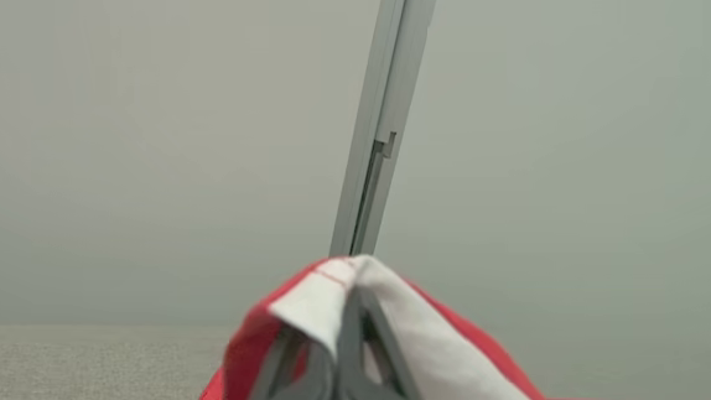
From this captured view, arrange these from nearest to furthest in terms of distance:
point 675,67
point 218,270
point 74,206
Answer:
point 74,206 → point 218,270 → point 675,67

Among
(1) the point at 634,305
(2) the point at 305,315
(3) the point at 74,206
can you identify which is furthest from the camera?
(1) the point at 634,305

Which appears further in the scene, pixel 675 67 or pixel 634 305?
pixel 634 305

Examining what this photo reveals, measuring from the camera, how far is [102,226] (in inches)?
27.50

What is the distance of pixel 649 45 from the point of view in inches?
33.83

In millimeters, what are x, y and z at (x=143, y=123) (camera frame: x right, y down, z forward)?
(-236, -85, 682)

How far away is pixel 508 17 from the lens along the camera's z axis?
0.790 meters

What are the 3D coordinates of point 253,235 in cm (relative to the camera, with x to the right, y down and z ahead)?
(-12.8, 4.6, 76.0)

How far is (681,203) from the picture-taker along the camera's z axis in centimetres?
96.0

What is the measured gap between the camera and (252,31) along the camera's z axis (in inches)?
27.34

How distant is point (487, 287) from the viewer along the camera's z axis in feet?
2.973

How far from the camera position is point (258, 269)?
0.775m

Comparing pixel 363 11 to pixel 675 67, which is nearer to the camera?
pixel 363 11

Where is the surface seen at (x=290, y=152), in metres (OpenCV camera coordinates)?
(-0.079, -0.056, 0.747)

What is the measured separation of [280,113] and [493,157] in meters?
0.303

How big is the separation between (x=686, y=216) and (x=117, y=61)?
863mm

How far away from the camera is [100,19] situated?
0.641m

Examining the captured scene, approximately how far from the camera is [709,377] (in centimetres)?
57.2

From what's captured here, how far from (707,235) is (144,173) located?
0.880 metres

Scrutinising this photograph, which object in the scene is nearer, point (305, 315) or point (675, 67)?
point (305, 315)

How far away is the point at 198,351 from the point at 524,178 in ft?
1.882

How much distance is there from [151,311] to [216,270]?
9.5 centimetres

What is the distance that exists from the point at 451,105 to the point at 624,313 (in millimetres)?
490
